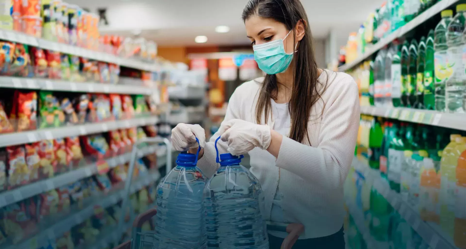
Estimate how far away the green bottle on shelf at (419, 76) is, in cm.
191.8
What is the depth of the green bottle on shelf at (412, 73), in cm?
206.6
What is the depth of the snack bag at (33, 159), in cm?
275.6
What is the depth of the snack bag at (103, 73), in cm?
375.0
